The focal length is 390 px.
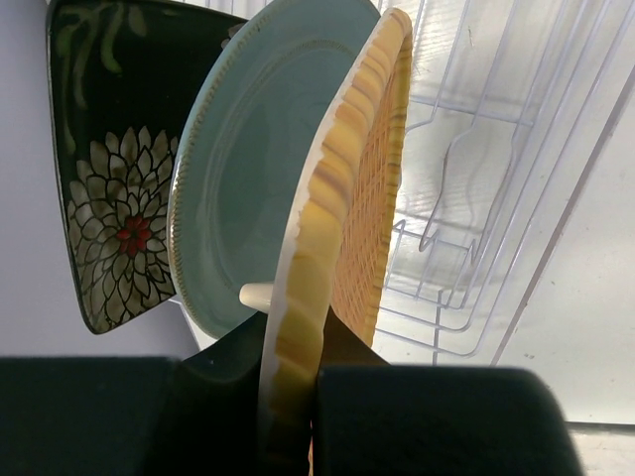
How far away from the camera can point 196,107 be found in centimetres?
15.2

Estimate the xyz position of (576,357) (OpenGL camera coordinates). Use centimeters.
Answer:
(24.6, -11.0, -36.2)

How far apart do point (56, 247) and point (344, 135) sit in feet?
1.390

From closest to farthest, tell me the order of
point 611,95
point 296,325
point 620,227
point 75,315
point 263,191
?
1. point 296,325
2. point 263,191
3. point 611,95
4. point 620,227
5. point 75,315

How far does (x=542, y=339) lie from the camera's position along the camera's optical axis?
366 millimetres

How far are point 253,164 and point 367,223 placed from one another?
2.72 inches

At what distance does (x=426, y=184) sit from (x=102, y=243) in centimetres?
25.7

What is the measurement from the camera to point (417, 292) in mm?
387

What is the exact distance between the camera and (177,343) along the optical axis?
54.0 centimetres

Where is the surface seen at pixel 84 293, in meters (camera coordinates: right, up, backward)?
(-0.135, -0.031, -0.224)

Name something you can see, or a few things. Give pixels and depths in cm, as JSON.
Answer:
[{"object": "orange-yellow woven plate", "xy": [371, 198], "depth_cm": 19.9}, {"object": "black square plate", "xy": [114, 187], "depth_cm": 23.5}, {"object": "dish rack", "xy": [476, 198], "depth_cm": 33.4}, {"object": "teal-grey plate", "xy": [252, 178], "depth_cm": 21.4}]

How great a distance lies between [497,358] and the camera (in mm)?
389

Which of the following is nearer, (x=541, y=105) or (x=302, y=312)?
(x=302, y=312)

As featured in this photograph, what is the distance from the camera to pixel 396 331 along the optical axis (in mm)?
414

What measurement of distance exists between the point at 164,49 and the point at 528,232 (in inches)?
12.20

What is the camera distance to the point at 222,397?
0.144ft

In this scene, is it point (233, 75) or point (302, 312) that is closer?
point (302, 312)

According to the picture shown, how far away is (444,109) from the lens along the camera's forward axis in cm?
31.4
